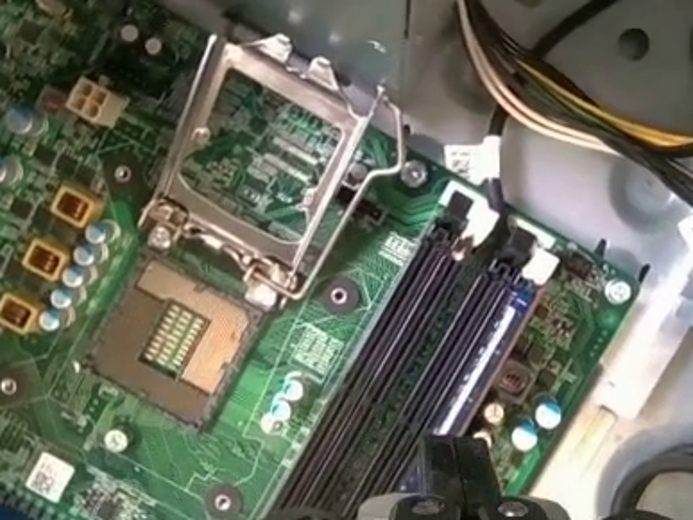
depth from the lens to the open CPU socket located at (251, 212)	217 mm
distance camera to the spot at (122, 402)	224 mm
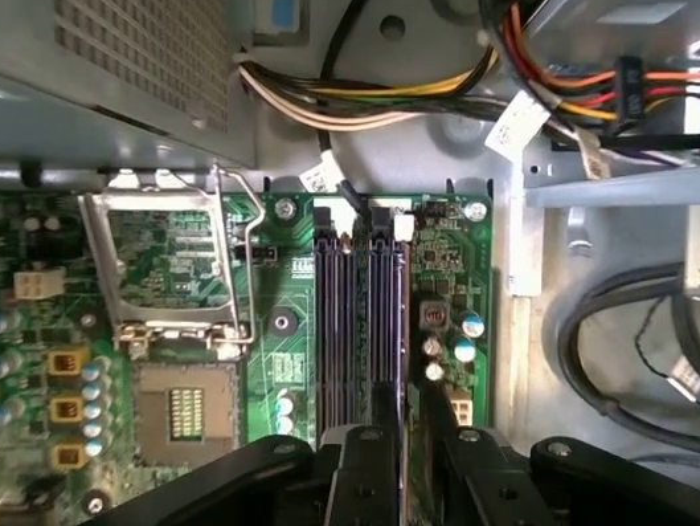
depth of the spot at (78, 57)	79 mm
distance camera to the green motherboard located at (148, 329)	198 mm
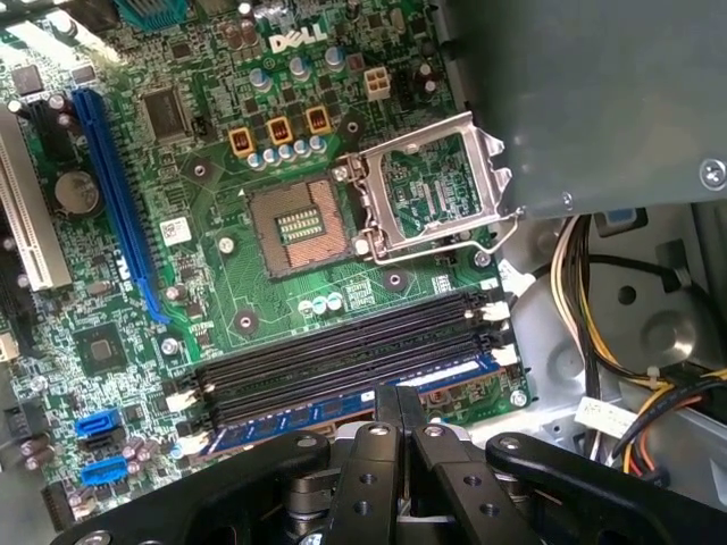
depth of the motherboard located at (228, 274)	215 mm
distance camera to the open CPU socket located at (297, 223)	213 mm
